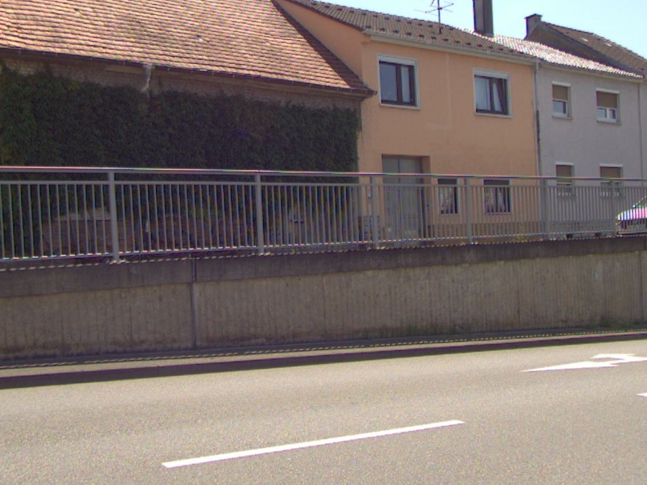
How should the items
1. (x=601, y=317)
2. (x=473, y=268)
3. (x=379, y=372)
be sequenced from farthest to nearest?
(x=601, y=317) > (x=473, y=268) > (x=379, y=372)

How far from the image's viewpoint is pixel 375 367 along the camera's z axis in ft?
31.1

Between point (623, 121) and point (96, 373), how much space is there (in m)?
29.1

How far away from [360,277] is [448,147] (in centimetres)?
1305

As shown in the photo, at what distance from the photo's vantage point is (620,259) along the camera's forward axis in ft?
56.6

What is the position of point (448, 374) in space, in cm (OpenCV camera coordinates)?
(156, 163, 913)

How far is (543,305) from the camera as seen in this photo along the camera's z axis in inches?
608

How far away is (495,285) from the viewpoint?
14491mm

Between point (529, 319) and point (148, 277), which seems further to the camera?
point (529, 319)

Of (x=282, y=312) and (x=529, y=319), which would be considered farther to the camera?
(x=529, y=319)

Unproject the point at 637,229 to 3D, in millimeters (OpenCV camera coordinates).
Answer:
(7291, -274, 17558)

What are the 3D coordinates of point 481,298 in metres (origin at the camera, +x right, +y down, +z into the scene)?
(3.06, 1.08, 14.21)

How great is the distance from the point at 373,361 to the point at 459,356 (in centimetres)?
157

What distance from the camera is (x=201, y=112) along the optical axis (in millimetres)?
17666

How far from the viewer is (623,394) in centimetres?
817

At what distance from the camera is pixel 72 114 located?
1530 centimetres

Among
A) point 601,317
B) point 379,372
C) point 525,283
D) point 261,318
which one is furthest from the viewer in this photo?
point 601,317

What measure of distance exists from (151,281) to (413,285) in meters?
5.27

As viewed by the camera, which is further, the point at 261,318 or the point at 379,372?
the point at 261,318

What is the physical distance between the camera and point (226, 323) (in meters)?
10.5

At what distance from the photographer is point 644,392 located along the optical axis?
8.39 metres

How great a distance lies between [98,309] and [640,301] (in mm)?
13561

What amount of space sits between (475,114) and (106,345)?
18.9 metres
